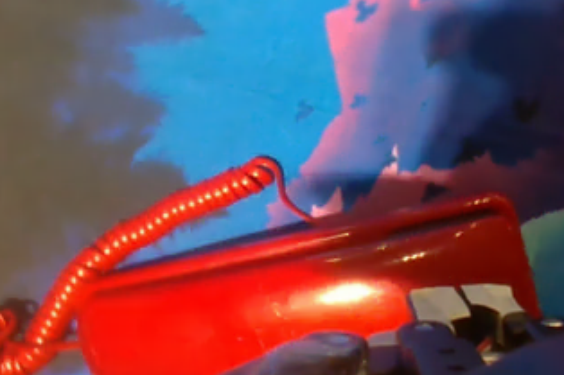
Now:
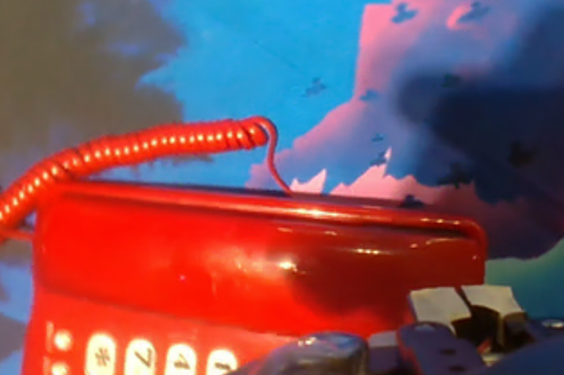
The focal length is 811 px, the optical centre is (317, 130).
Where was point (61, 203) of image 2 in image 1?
[96, 303]
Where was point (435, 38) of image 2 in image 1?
[404, 24]
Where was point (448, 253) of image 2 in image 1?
[480, 236]
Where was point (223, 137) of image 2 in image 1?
[229, 188]
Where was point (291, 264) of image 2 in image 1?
[330, 296]
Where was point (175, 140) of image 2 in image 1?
[184, 207]
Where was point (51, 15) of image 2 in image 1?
[28, 125]
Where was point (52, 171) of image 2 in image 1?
[79, 273]
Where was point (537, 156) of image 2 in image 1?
[544, 105]
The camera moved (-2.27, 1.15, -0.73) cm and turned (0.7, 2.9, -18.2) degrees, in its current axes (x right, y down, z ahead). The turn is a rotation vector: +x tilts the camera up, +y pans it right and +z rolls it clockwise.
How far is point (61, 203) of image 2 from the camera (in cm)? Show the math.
Same point in image 1: (96, 303)
Lens distortion: small
Corrected for the turn = (96, 303) rotated by (-0.7, -2.9, 18.2) degrees = (6, 230)
Parallax in x = 6 − 61 = -55 px
Pixels from centre = 6 − 317 = -311 px
Depth = (focal length × move right − pixels from centre × move ahead) ÷ parallax = (811 × (-2.27) − (-311) × (-0.73)) ÷ (-55) = (-1840.97 − 227.03) ÷ (-55) = -2068 ÷ (-55) = 37.6 cm
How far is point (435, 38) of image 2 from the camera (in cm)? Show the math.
Same point in image 1: (404, 24)
Lens distortion: small
Corrected for the turn = (404, 24) rotated by (-0.7, -2.9, 18.2) degrees = (390, 60)
Parallax in x = 390 − 435 = -45 px
Pixels from centre = 390 − 317 = 73 px
Depth = (focal length × move right − pixels from centre × move ahead) ÷ parallax = (811 × (-2.27) − 73 × (-0.73)) ÷ (-45) = (-1840.97 − (-53.29)) ÷ (-45) = -1787.68 ÷ (-45) = 39.7 cm
